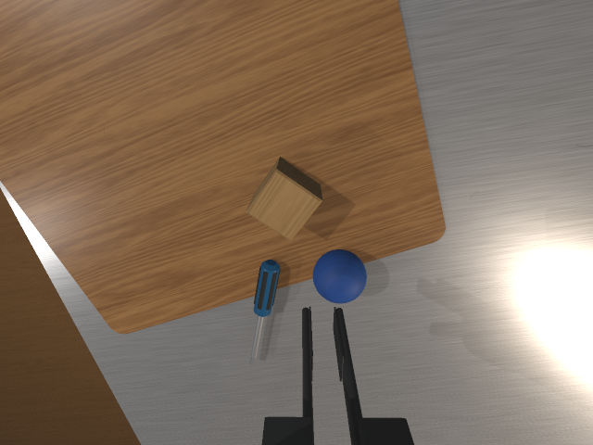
What's the distance to the block at (x=285, y=199) from the camera position (inches)? Number only.
8.3
Which object has the greater depth, the point at (x=488, y=375) or the ball at (x=339, y=276)?
point at (x=488, y=375)
Would you say the screwdriver at (x=264, y=298) lies more than 20 inches from where the camera is?
No.
I want to know how far the point at (x=8, y=149) is from the camera. Give it in inches. Number only.
9.3
Checking: how far is the block at (x=285, y=199) from the ball at (x=339, y=276) (inches)? Number only.
2.6
Tell me how much more distant the point at (x=12, y=185) is than the point at (x=501, y=50). Give it in inches. Number only.
1.6
